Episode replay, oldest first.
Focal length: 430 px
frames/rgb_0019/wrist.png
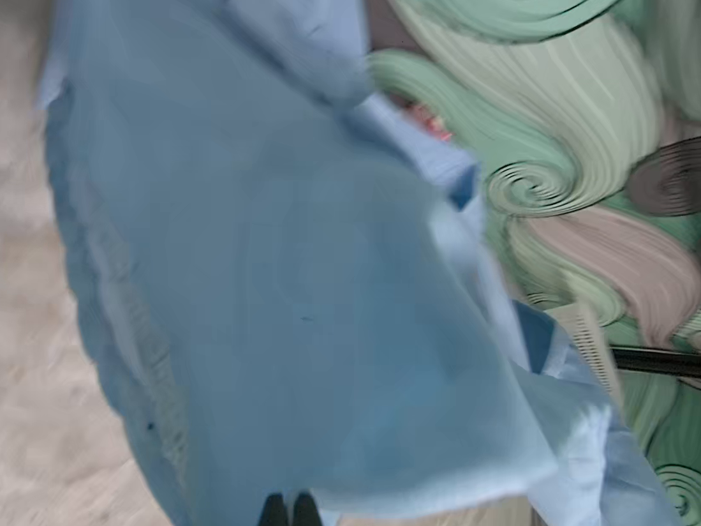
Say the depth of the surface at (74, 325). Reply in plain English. 24.0cm, roughly.
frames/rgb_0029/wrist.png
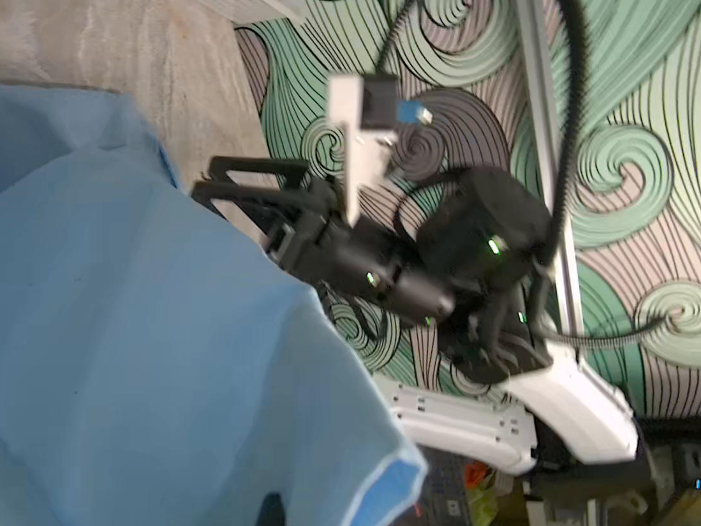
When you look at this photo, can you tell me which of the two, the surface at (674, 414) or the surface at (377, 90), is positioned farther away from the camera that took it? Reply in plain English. the surface at (674, 414)
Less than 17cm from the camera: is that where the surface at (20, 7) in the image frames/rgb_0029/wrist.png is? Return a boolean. false
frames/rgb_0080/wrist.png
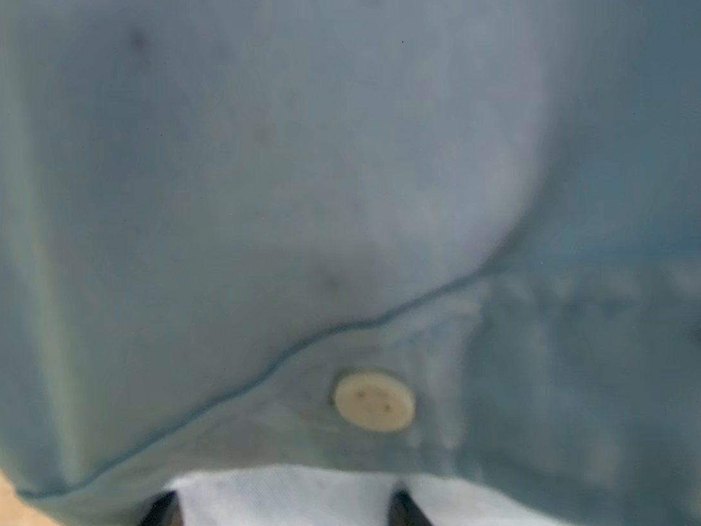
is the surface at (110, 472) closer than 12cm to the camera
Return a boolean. true
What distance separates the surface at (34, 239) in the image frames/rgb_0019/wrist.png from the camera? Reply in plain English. It's about 22.5cm away.
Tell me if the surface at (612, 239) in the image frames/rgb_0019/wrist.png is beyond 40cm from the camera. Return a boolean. true
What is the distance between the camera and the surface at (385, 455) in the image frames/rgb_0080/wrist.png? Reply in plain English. 8.9cm, roughly.
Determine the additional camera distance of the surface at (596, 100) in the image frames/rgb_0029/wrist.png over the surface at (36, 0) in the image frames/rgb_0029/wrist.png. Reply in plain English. Roughly 32.2cm farther from the camera.
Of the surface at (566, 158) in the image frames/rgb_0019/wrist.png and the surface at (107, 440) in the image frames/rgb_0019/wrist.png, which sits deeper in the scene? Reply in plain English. The surface at (566, 158) in the image frames/rgb_0019/wrist.png lies farther out.
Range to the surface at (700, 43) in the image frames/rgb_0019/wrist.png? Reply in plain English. Maybe 42.5cm.
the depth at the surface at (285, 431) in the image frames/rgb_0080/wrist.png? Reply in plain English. Depth: 8.2cm.
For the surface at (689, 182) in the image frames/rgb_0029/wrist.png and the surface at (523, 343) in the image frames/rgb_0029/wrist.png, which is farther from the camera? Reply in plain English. The surface at (689, 182) in the image frames/rgb_0029/wrist.png.
